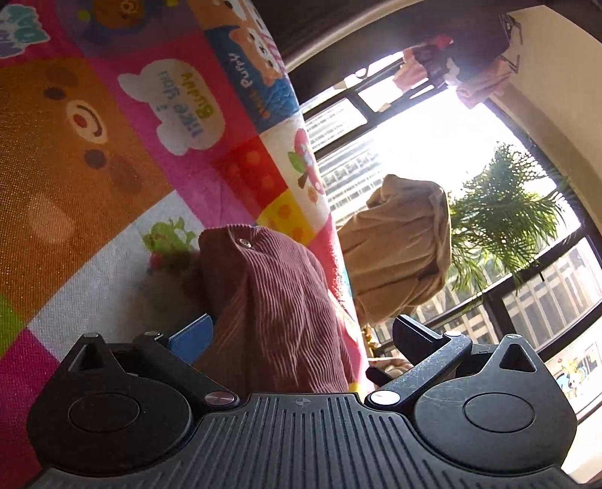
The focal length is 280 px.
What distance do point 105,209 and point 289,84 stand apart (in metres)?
0.482

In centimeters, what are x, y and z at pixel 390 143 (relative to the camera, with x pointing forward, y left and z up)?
(255.8, -88.6, 104.7)

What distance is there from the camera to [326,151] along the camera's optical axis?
2.810 metres

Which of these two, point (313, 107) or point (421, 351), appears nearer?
point (421, 351)

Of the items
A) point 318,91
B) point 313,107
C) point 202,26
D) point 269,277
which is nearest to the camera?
point 269,277

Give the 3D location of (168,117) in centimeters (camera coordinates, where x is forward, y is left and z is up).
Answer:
(29.1, 16.3, 16.2)

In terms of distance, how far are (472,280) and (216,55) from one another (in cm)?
200.0

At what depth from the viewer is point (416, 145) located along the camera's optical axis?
2.421m

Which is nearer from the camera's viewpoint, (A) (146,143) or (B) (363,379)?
(A) (146,143)

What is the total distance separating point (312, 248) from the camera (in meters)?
0.486

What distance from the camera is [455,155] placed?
7.190 feet

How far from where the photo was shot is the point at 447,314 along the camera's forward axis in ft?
5.868

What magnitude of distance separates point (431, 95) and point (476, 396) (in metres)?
3.149

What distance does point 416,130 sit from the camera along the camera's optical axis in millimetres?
2445

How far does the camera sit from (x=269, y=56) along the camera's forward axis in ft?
1.462

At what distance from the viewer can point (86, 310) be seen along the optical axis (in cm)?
12.3

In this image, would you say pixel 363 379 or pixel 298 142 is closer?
pixel 363 379

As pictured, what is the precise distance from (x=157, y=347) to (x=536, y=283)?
7.488 ft

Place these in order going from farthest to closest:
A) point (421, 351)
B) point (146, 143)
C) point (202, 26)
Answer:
point (202, 26)
point (146, 143)
point (421, 351)

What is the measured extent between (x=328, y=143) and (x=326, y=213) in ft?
8.317

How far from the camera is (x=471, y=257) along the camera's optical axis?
171.4 centimetres

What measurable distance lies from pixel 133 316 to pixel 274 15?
104.7 cm

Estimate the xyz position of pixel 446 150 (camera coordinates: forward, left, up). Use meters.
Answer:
(2.247, -1.346, 0.912)
